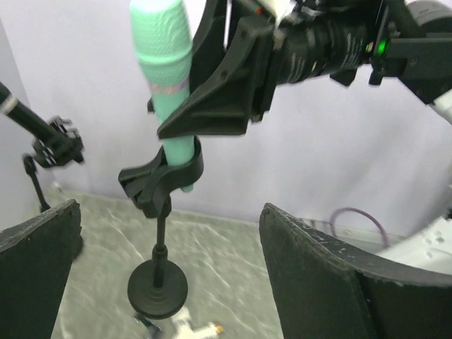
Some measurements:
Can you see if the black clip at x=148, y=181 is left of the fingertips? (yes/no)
Yes.

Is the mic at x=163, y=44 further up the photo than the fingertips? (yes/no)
Yes.

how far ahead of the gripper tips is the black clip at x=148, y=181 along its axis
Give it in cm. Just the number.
11.2

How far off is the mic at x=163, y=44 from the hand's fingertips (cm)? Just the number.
12.6

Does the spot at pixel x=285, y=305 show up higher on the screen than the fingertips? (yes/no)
No.

